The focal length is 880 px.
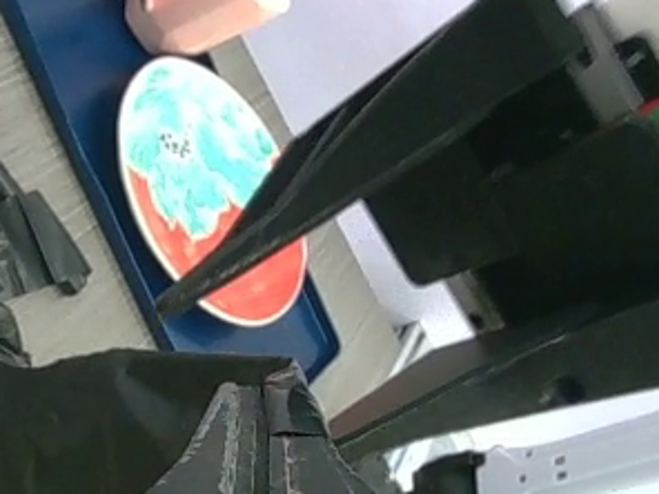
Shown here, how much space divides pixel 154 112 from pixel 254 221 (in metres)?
0.433

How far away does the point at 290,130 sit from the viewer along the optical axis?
3.011ft

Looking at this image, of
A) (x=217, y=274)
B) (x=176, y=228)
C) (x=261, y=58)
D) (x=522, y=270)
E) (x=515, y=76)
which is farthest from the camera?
(x=261, y=58)

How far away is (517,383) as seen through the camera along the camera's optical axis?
21.6cm

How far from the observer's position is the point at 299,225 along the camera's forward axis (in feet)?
0.708

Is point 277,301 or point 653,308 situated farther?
point 277,301

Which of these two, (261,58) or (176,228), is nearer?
(176,228)

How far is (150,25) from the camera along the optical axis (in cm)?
66.9

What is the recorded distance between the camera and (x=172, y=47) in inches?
27.00

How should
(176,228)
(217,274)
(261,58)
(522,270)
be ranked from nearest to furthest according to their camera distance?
(217,274), (522,270), (176,228), (261,58)

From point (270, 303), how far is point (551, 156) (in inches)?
19.31

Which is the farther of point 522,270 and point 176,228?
point 176,228

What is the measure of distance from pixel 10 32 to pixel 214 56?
0.245m

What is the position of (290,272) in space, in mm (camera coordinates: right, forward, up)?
(-33, 729, -22)

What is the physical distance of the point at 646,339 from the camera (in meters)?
0.203

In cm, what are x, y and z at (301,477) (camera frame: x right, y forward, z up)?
(-0.3, 9.7, -2.6)

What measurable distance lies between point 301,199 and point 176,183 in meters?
0.456

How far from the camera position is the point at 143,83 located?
25.19 inches

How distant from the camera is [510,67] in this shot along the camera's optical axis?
19.7 centimetres

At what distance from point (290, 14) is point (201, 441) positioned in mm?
803

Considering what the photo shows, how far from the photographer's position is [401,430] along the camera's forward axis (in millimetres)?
222

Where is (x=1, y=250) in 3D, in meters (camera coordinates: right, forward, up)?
(-0.191, 0.499, -0.002)

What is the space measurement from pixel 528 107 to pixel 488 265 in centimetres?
5.0
